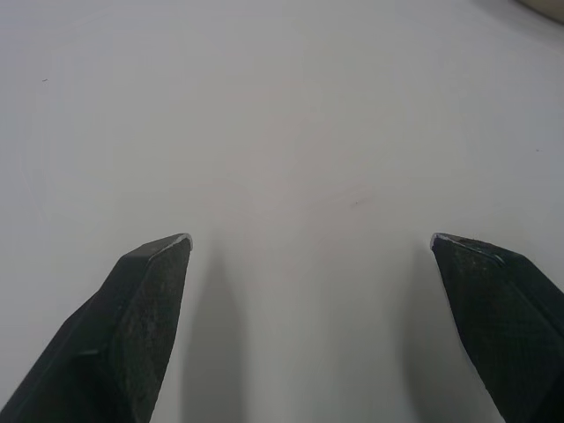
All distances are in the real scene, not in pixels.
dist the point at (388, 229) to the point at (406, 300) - 0.9 in
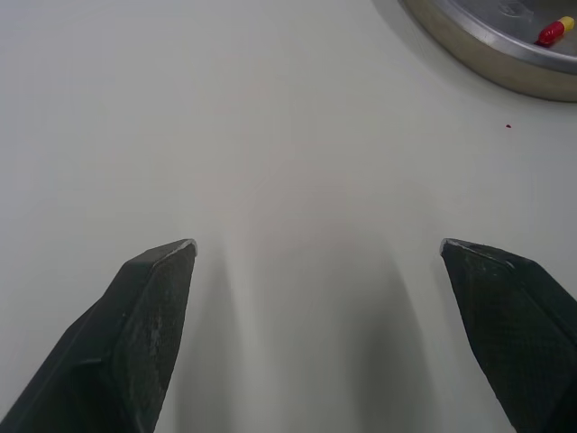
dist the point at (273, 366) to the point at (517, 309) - 2.7 in
